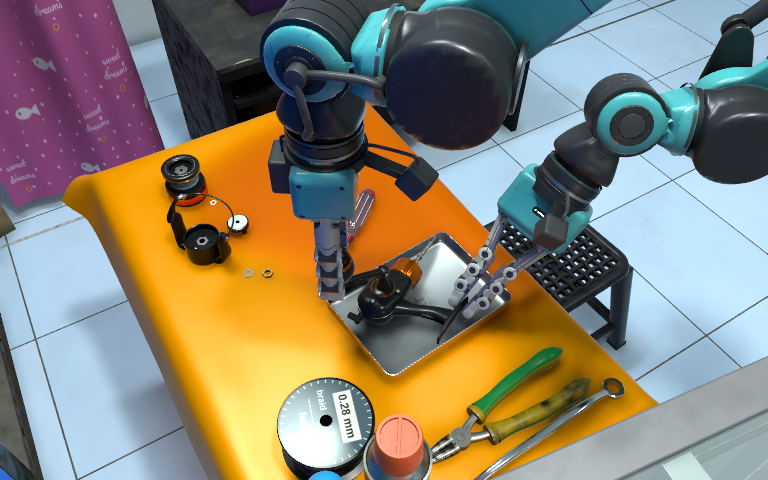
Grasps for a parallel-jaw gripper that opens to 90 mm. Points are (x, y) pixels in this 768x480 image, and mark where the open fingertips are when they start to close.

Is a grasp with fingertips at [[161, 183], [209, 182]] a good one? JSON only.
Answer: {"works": true}

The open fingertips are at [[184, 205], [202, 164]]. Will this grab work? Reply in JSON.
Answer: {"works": true}

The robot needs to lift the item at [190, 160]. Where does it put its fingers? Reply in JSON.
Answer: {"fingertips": [[159, 190], [211, 177]]}

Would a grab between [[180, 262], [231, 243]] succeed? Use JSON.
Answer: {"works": true}

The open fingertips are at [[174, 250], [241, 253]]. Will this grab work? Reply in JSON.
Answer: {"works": true}

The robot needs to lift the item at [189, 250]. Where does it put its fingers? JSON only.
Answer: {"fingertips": [[175, 265], [234, 224]]}

